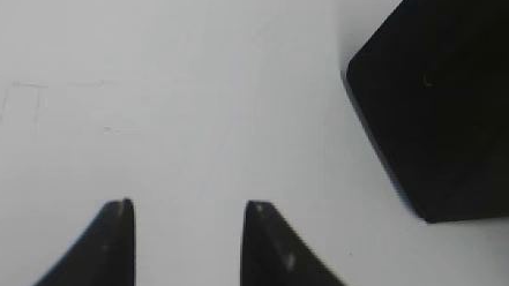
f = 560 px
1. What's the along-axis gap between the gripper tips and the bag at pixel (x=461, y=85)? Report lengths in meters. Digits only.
0.227
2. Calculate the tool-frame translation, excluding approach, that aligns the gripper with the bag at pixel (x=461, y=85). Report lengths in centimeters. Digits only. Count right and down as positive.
16.7, 4.6
